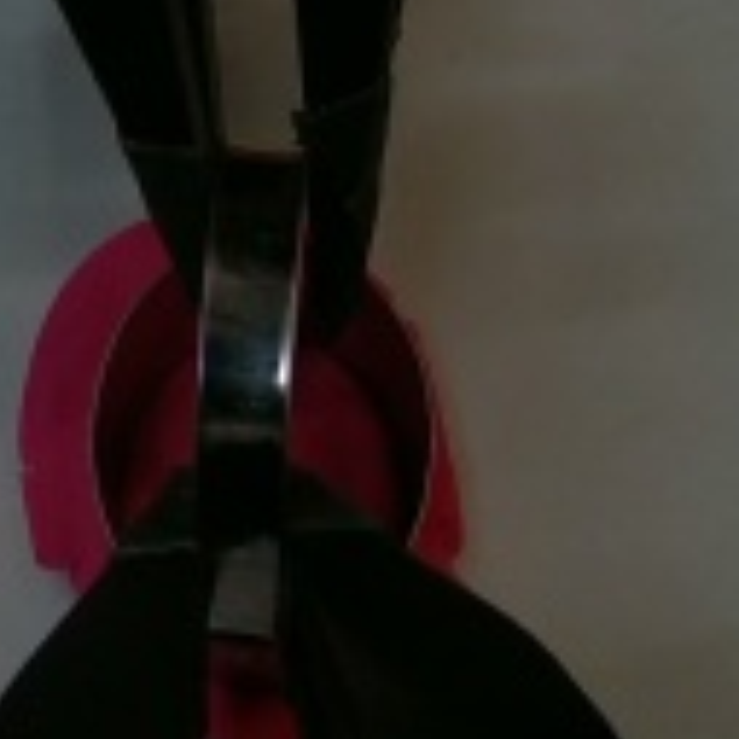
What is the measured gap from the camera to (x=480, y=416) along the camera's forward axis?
162 mm

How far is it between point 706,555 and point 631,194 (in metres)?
0.051

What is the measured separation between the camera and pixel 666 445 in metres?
0.165

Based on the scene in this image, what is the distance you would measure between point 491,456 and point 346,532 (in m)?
0.046

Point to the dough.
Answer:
(61, 427)

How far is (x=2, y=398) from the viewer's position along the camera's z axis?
0.152 m

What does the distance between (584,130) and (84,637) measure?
0.396ft

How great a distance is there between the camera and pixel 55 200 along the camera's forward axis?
16.3 cm

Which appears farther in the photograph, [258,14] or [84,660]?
[258,14]

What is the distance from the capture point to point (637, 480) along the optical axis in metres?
0.162

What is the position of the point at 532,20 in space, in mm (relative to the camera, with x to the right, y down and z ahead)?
(31, -50, 183)

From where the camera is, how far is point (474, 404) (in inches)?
6.41

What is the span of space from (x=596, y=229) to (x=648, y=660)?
0.191 ft

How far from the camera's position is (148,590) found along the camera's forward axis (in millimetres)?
108

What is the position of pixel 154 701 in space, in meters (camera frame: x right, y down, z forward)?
(-0.021, 0.025, 0.087)

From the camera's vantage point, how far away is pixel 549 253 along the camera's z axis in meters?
0.172

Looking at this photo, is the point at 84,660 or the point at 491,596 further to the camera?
the point at 491,596
